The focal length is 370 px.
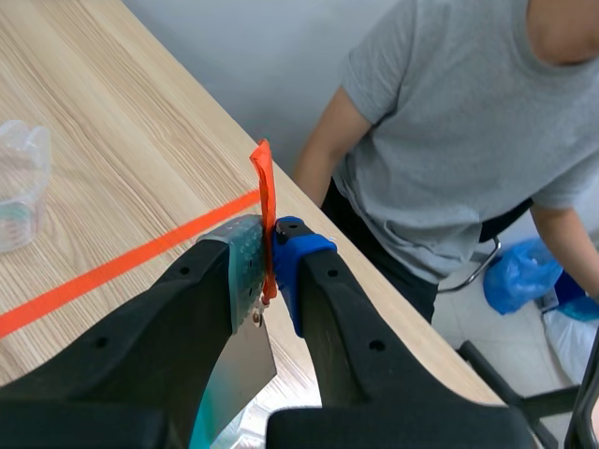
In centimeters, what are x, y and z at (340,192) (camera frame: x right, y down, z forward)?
(7.9, -6.9, 82.6)

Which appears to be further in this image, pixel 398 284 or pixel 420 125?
pixel 398 284

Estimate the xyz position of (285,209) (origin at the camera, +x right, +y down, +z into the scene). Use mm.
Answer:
(-28, -21, 542)

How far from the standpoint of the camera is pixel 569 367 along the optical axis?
65.10 inches

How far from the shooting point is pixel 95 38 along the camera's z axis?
0.584 metres

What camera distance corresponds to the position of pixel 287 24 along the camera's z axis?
2.766ft

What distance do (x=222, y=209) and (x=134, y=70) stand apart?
288 millimetres

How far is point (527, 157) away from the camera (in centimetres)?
63.2

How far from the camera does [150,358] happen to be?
6.9 cm

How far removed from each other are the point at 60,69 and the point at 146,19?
14.68 inches

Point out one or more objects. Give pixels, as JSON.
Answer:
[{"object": "red tape tag", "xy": [264, 192]}]

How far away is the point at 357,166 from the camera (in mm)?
782

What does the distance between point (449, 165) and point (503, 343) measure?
1303 millimetres

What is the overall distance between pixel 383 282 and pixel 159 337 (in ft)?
1.613

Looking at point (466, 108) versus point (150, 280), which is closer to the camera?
point (150, 280)

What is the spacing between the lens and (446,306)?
1.608 m

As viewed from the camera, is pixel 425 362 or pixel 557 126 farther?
pixel 557 126

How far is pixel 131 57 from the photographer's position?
0.593 meters
